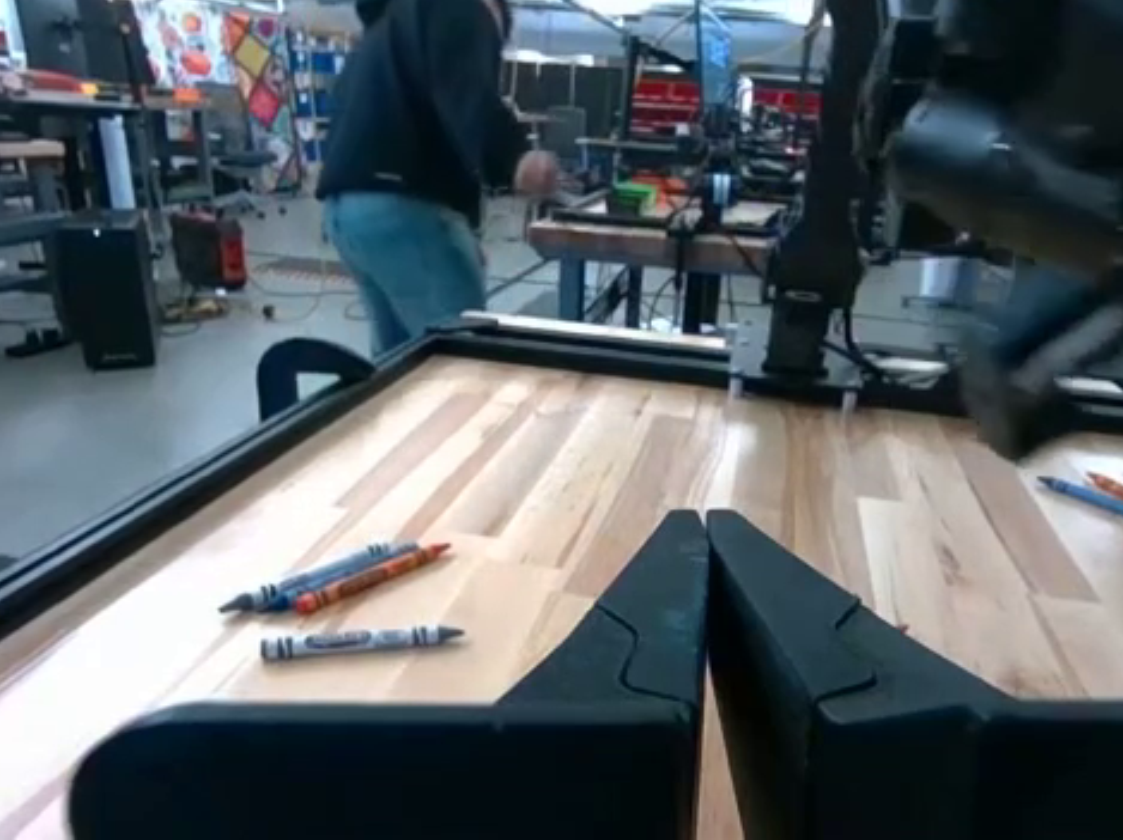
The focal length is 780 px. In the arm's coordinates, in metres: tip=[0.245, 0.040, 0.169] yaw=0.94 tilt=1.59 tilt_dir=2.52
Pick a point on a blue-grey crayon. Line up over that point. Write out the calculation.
Blue-grey crayon: pixel (274, 599)
Going straight down, the gripper lands: below the picture
Offset right in the picture ≈ -0.186 m
Offset up in the picture ≈ 0.241 m
Picture right, in the arm's axes = (cos(yaw), sin(yaw)) = (cos(0.94), sin(0.94)) = (0.590, 0.808)
Picture up, in the arm's axes = (-sin(yaw), cos(yaw)) = (-0.808, 0.590)
Move = offset right × picture right + offset up × picture up = -0.186 × (0.590, 0.808) + 0.241 × (-0.808, 0.590) = (-0.304, -0.008) m
New position = tip + move = (0.245, 0.040) + (-0.304, -0.008) = (-0.059, 0.032) m
Distance to move = √((-0.304)² + (-0.008)²) = 0.304 m
Lined up before moving (within 0.02 m)? 0.304 ≥ 0.02, so no
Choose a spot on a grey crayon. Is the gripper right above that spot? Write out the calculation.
Grey crayon: pixel (405, 637)
Going straight down, the gripper lands: below the picture
Offset right in the picture ≈ -0.113 m
Offset up in the picture ≈ 0.221 m
Picture right, in the arm's axes = (cos(yaw), sin(yaw)) = (cos(0.94), sin(0.94)) = (0.590, 0.808)
Picture up, in the arm's axes = (-sin(yaw), cos(yaw)) = (-0.808, 0.590)
Move = offset right × picture right + offset up × picture up = -0.113 × (0.590, 0.808) + 0.221 × (-0.808, 0.590) = (-0.245, 0.039) m
New position = tip + move = (0.245, 0.040) + (-0.245, 0.039) = (0.000, 0.079) m
Distance to move = √((-0.245)² + 0.039²) = 0.248 m
Lined up (within 0.02 m)? 0.248 ≥ 0.02, so no
